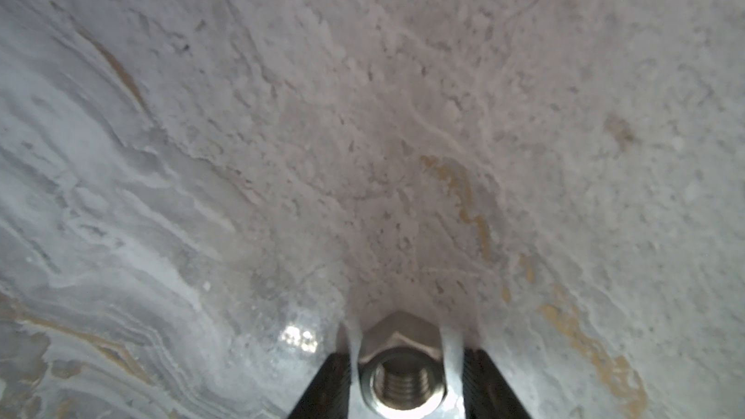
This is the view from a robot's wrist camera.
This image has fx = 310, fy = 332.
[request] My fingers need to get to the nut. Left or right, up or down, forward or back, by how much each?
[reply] Looks like 0.2cm to the left, 0.9cm up and 0.4cm back.
